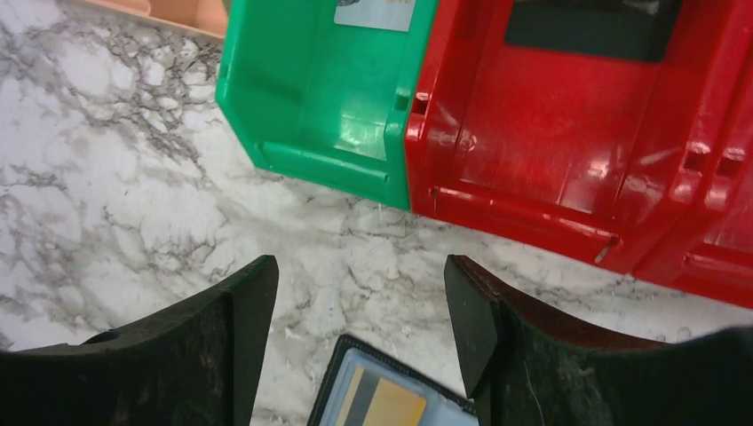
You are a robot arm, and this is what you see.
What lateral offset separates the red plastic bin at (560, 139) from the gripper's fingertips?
4.6in right
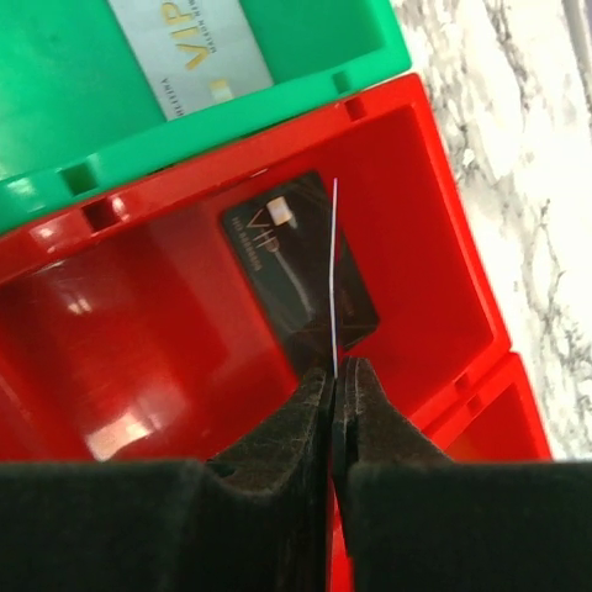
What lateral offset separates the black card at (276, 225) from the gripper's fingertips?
1.3in left
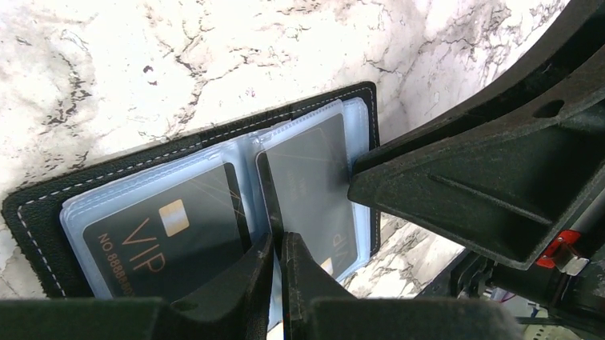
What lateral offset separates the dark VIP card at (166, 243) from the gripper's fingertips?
1.4in left
